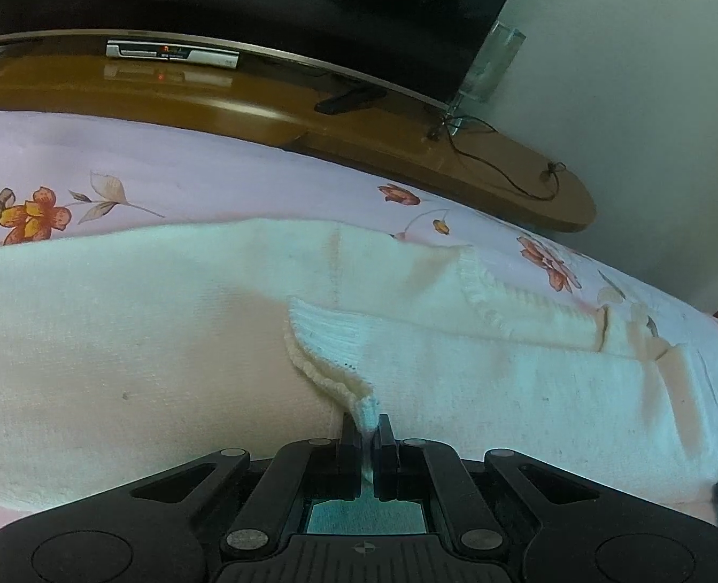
Query: Which is at a greater distance from the camera, point (189,412) or point (168,197)?
Result: point (168,197)
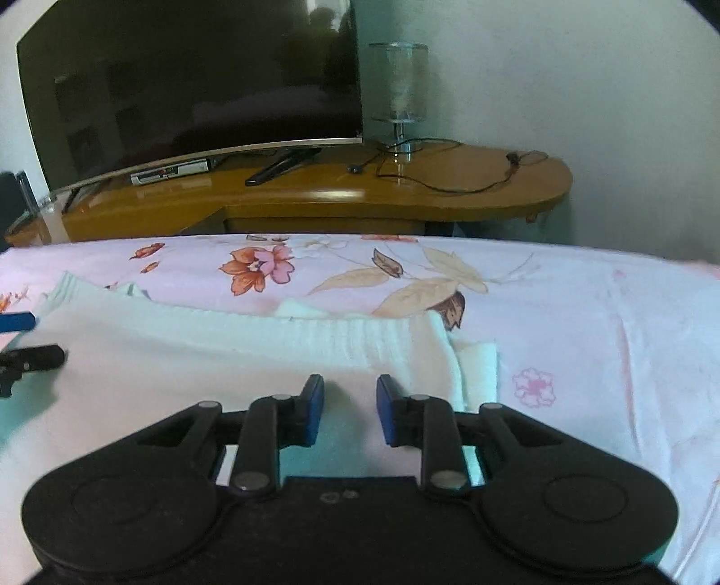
Query: Which is at a greater distance from the camera, point (523,169) or point (548,405)?
Result: point (523,169)
